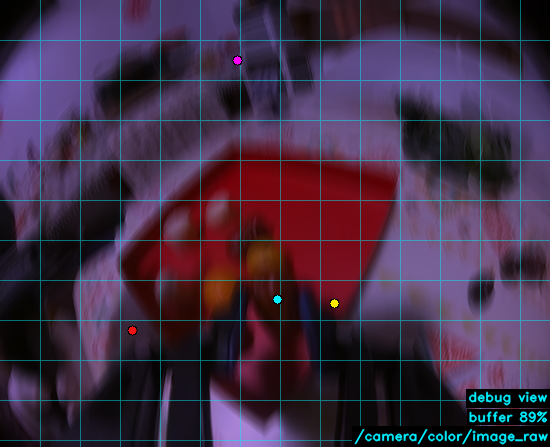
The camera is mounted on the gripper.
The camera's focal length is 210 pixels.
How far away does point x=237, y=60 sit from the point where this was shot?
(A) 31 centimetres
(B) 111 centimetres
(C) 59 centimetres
(B) 111 centimetres
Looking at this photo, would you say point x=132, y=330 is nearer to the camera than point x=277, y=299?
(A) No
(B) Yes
(A) No
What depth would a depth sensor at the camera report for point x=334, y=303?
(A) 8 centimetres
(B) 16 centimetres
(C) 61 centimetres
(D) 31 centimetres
(B) 16 centimetres
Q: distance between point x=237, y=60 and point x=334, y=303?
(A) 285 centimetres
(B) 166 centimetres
(B) 166 centimetres
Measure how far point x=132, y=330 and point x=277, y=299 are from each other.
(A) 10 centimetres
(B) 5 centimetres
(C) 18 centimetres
(C) 18 centimetres
